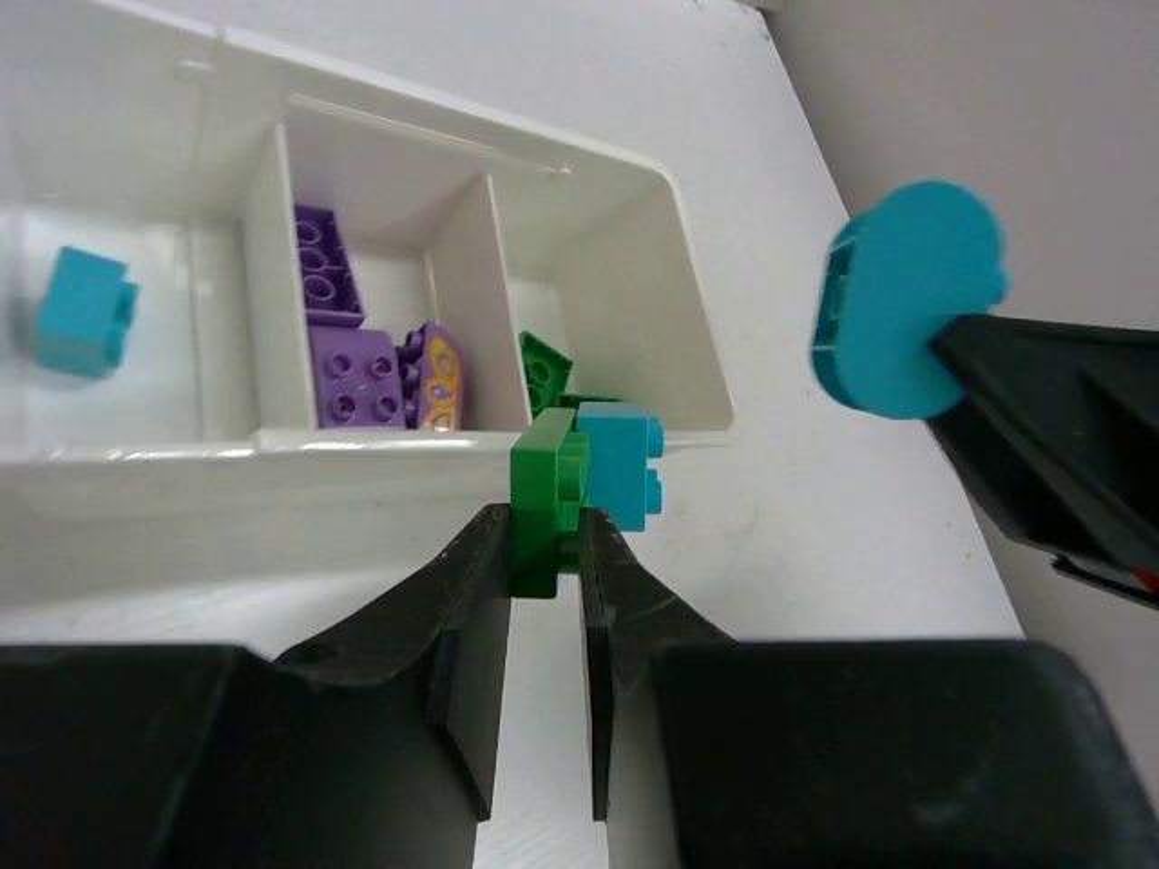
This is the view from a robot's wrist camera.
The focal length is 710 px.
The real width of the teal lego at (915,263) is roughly 38 millimetres.
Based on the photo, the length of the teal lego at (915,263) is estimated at 62 millimetres.
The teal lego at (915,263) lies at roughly 184 millimetres from the camera.
